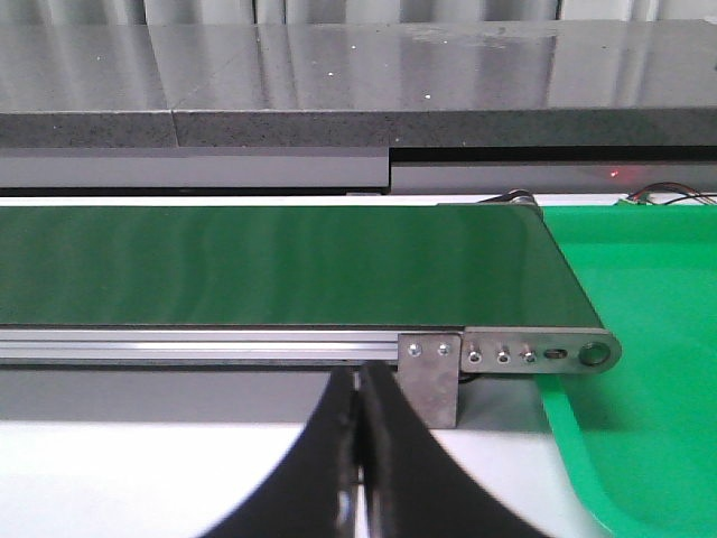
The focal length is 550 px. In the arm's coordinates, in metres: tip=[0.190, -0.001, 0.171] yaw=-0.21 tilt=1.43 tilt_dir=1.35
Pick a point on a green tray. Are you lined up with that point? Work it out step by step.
Green tray: at (635, 425)
Spot straight below the gripper: below the picture
Gap right in the picture ≈ 0.156 m
Gap up in the picture ≈ 0.145 m
Picture right, in the arm's axes = (cos(yaw), sin(yaw)) = (cos(-0.21), sin(-0.21)) = (0.978, -0.208)
Picture up, in the arm's axes = (-sin(yaw), cos(yaw)) = (0.208, 0.978)
Move = gap right · picture right + gap up · picture up = 0.156 · (0.978, -0.208) + 0.145 · (0.208, 0.978) = (0.183, 0.109) m
Goal = tip + move = (0.190, -0.001) + (0.183, 0.109) = (0.373, 0.108) m
Length of the move = √(0.183² + 0.109²) = 0.213 m
Lined up (within 0.02 m)? 0.213 ≥ 0.02, so no
